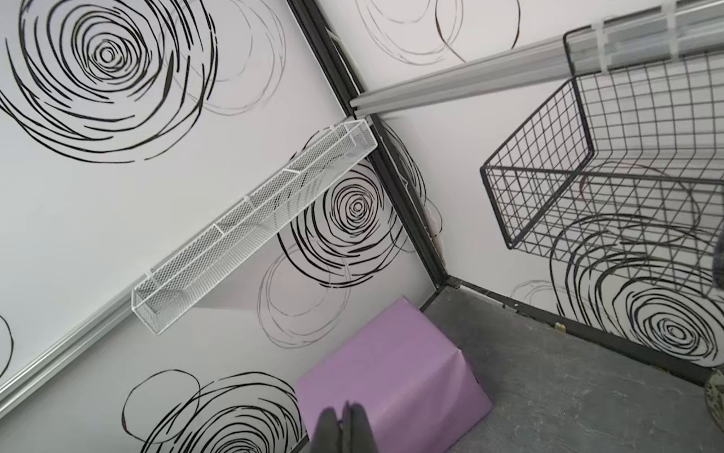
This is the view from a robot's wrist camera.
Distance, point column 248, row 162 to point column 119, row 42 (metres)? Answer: ~0.249 meters
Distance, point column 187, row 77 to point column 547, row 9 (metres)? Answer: ~0.507 meters
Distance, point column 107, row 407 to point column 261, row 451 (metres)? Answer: ~0.292 meters
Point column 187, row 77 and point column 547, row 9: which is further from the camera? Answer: point column 187, row 77
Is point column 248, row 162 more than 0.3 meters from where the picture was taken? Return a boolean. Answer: true
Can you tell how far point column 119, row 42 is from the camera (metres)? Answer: ~0.525 meters
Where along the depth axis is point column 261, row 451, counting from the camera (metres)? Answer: ~0.740 meters
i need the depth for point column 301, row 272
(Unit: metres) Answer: ~0.737 meters
